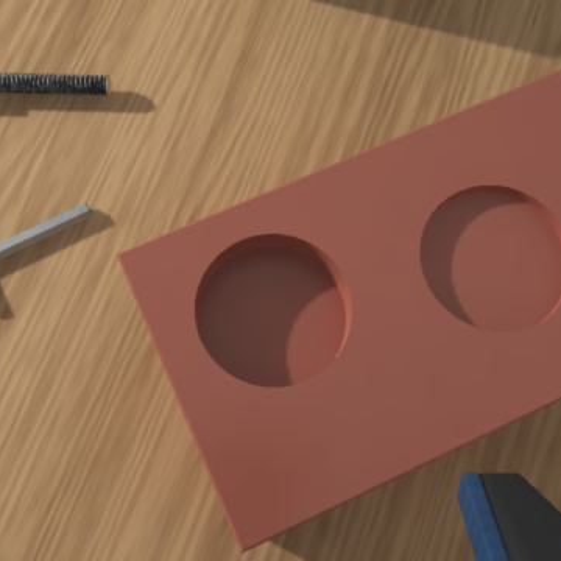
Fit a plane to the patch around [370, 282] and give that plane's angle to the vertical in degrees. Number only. 90
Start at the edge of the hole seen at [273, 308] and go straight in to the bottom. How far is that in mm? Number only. 8
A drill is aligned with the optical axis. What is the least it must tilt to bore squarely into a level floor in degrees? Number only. 15
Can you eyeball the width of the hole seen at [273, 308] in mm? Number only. 29
